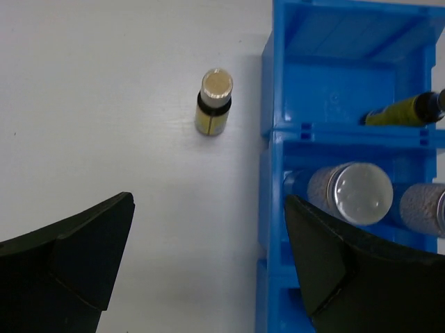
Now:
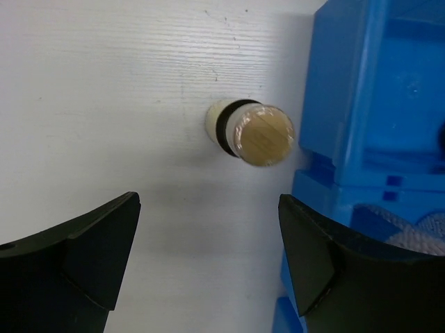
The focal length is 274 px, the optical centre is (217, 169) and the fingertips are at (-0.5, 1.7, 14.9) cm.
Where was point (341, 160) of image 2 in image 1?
[272, 124]
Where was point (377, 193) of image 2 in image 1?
[297, 134]
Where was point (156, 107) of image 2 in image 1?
[160, 114]
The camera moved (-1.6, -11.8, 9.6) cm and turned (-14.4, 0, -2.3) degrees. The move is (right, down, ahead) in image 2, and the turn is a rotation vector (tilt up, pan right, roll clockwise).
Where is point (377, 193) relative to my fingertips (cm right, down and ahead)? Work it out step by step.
Same point in image 1: (297, 134)
Lens distortion: small
Without the rotation = (297, 134) rotated by (14.4, 0, 2.3) degrees = (305, 64)
Shift in y = 64 - 193 = -129 px
Pixels from centre = 64 - 169 = -105 px
Depth = (focal length * move down - pixels from centre * move ahead) / shift = (274 * (-11.8) - (-105) * 9.6) / (-129) = (-3233.2 - (-1008)) / (-129) = -2225.2 / (-129) = 17.2 cm
Right of the camera ~ 10.2 cm
Down from the camera ~ 1.6 cm
From the fingertips = (right, down, depth) - fingertips = (10.2, 1.6, 17.2) - (-0.5, 1.7, 14.9) = (10.7, -0.1, 2.3) cm
Would closing now pinch that exact spot? no
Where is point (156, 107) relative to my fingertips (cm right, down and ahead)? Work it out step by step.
Same point in image 1: (160, 114)
Lens distortion: small
Without the rotation = (160, 114) rotated by (14.4, 0, 2.3) degrees = (159, 34)
Shift in y = 34 - 107 = -73 px
Pixels from centre = 34 - 169 = -135 px
Depth = (focal length * move down - pixels from centre * move ahead) / shift = (274 * (-11.8) - (-135) * 9.6) / (-73) = (-3233.2 - (-1296)) / (-73) = -1937.2 / (-73) = 26.5 cm
Right of the camera = (x - centre x) * depth / focal length = (156 - 217) * 26.5 / 274 = -5.9 cm
Down from the camera = (y - centre y) * depth / focal length = (107 - 169) * 26.5 / 274 = -6.0 cm
From the fingertips = (right, down, depth) - fingertips = (-5.9, -6.0, 26.5) - (-0.5, 1.7, 14.9) = (-5.4, -7.7, 11.6) cm
Would closing now pinch that exact spot? no
